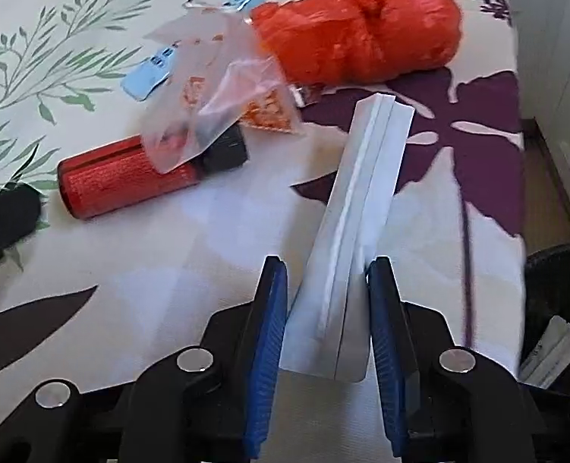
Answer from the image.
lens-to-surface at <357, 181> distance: 14cm
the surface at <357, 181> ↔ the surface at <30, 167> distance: 15cm
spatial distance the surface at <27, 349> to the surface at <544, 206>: 87cm
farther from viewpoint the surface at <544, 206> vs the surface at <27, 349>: the surface at <544, 206>
